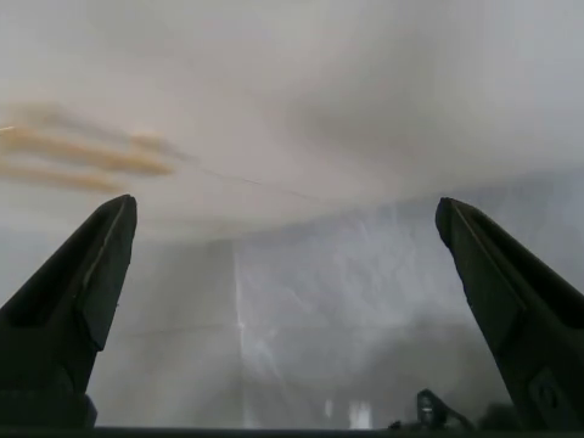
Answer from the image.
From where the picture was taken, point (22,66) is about 0.205 m away.
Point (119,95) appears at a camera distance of 0.243 m.
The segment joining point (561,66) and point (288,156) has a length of 0.206 m.
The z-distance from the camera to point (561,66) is 0.257 m.
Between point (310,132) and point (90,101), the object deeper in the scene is point (310,132).
